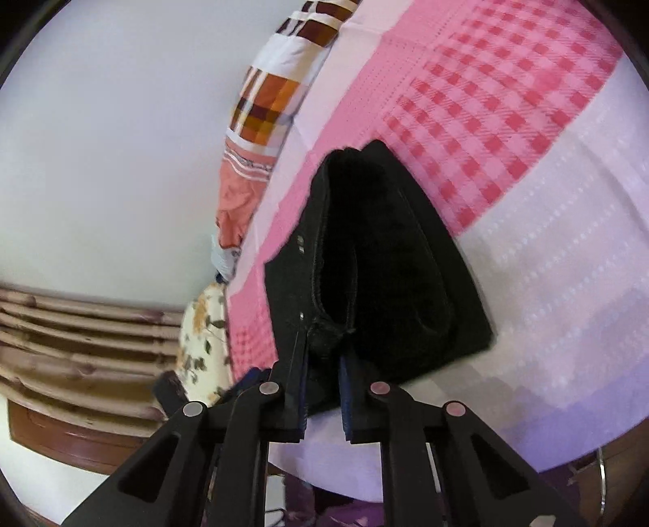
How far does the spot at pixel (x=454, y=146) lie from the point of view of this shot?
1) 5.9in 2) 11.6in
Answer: 1
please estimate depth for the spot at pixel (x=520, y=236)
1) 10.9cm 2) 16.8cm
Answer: 1
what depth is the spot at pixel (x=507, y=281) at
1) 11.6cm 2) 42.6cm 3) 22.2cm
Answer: 1
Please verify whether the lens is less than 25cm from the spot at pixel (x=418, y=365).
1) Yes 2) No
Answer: 1
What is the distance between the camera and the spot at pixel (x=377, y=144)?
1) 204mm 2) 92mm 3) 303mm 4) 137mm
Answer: 1
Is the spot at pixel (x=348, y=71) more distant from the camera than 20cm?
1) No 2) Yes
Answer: 2
